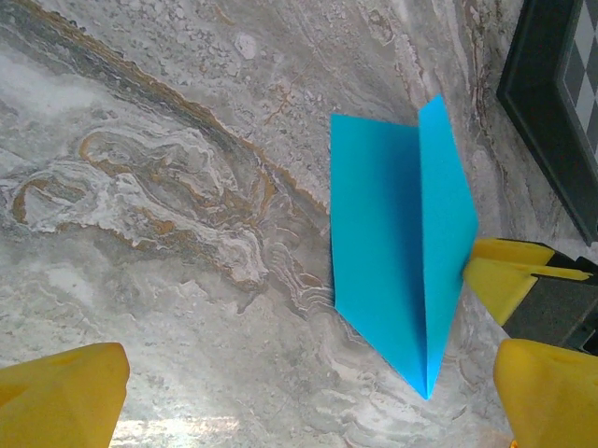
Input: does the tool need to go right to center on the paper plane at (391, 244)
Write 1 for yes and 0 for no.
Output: 1
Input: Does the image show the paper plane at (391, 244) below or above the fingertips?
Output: above
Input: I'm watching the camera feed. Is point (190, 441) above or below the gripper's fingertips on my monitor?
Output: below
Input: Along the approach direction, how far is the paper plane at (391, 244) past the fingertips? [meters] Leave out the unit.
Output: 0.124
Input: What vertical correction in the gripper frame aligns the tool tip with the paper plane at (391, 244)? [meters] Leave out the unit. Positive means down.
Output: 0.033
